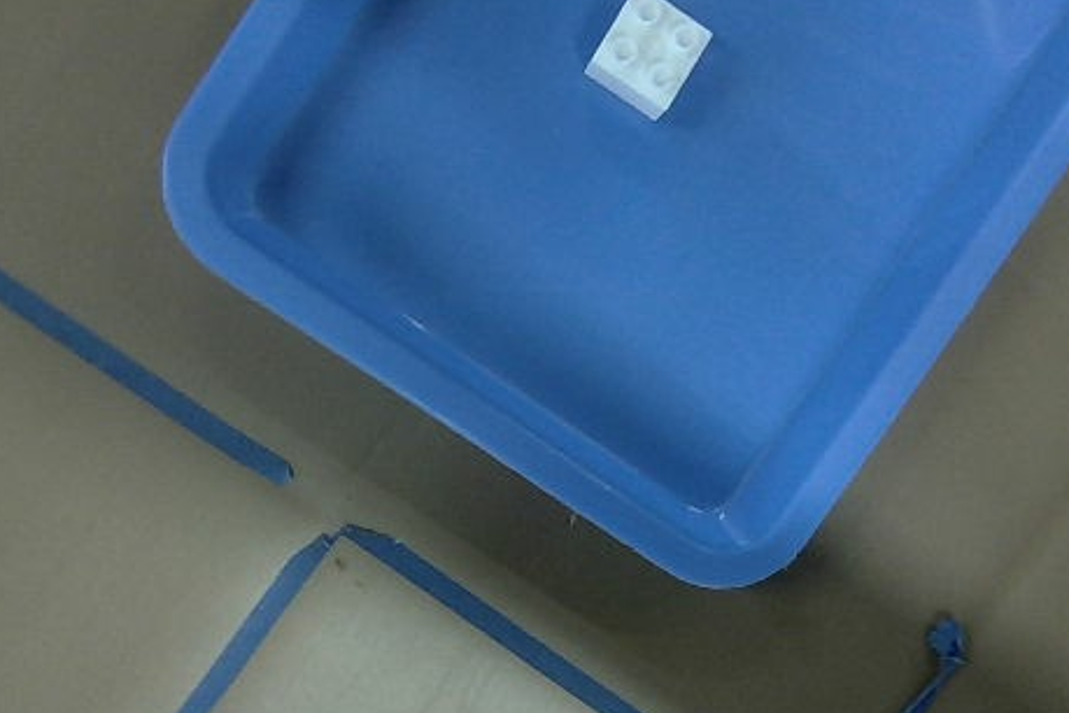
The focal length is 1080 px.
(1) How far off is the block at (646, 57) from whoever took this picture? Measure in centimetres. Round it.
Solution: 38cm
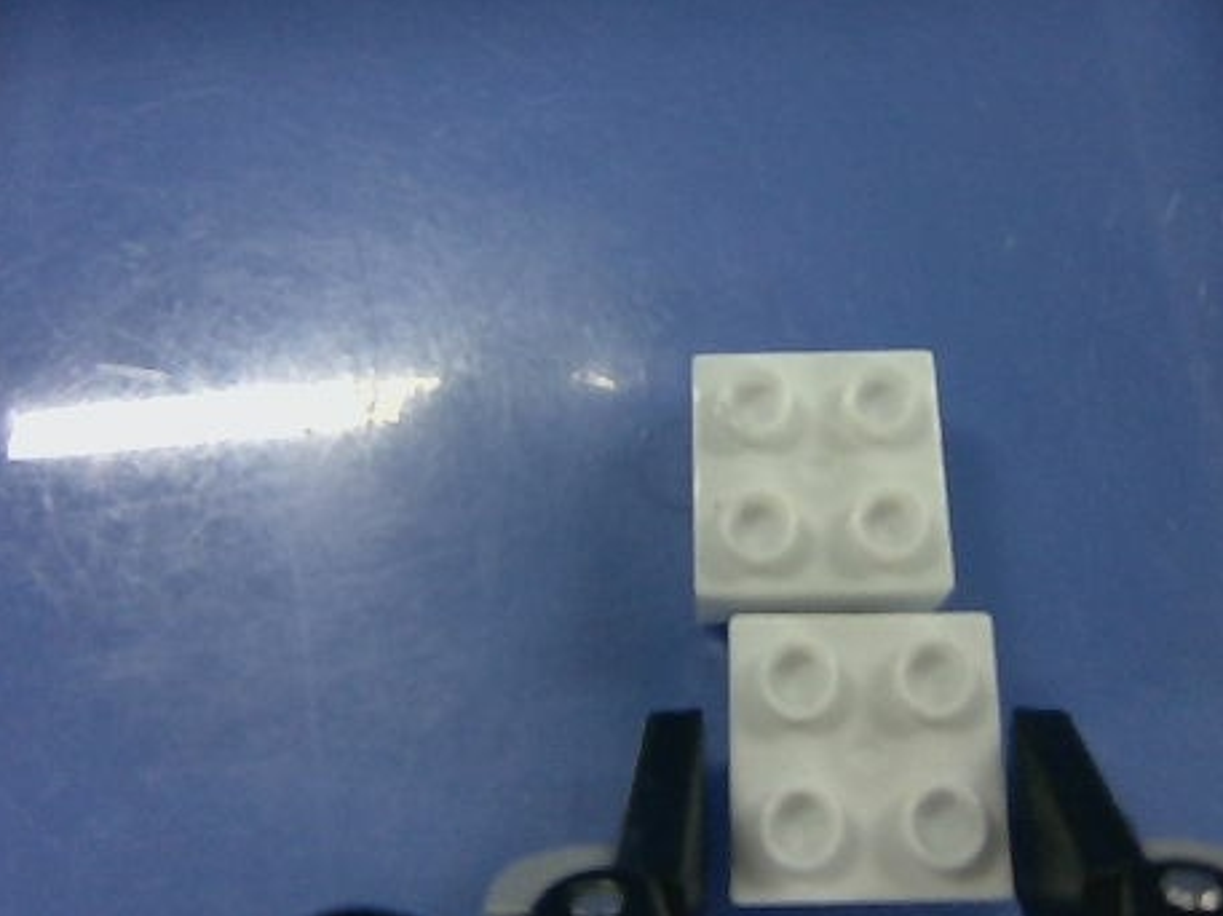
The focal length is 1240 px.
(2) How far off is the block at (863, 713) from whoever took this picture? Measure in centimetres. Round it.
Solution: 15cm
